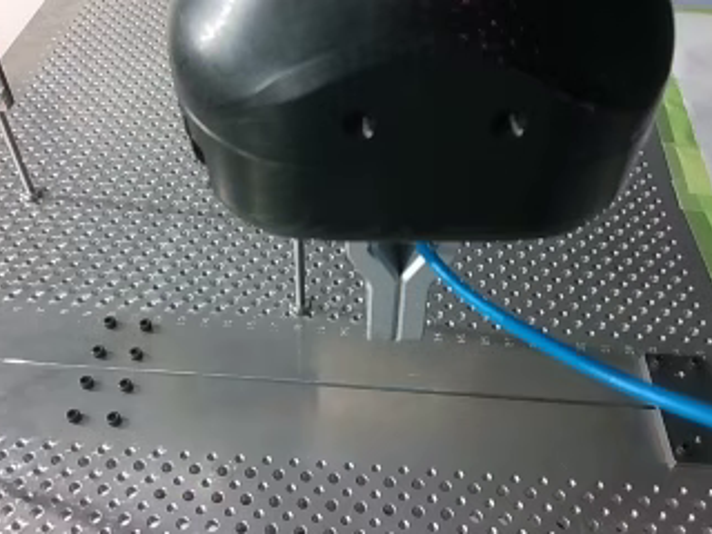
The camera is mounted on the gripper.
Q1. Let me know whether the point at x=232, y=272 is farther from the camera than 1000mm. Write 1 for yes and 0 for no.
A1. 0

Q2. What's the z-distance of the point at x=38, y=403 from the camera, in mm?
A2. 514mm.

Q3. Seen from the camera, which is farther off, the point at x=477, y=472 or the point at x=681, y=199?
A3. The point at x=681, y=199.

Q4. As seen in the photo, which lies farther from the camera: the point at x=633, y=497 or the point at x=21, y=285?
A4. The point at x=21, y=285.

